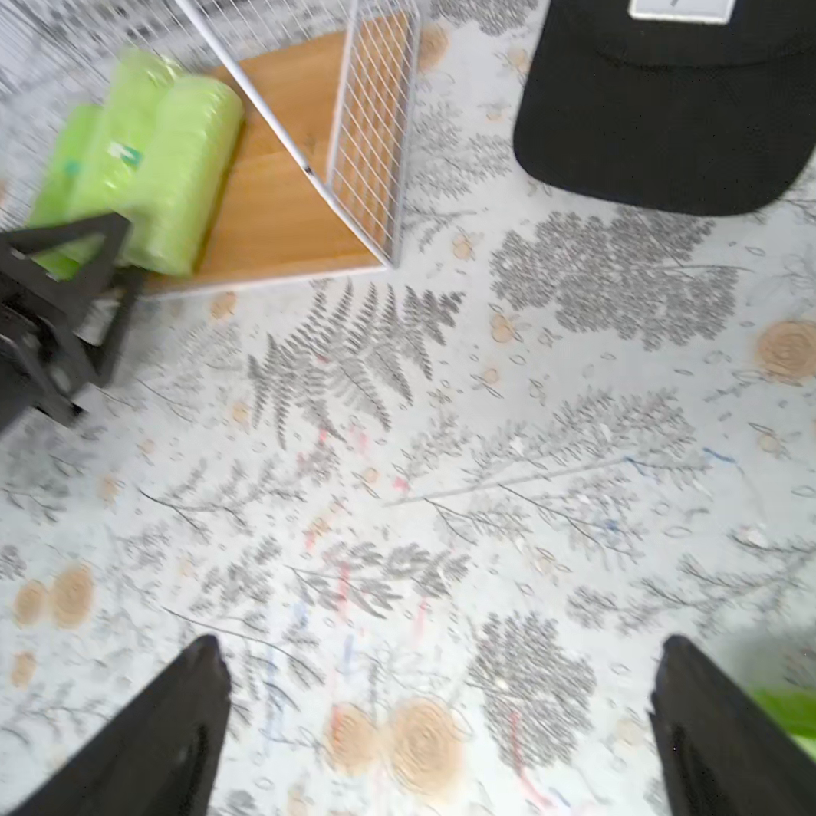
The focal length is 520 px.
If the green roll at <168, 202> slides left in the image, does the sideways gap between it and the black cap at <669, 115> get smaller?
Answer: no
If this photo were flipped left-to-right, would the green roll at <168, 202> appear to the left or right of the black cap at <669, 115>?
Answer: right
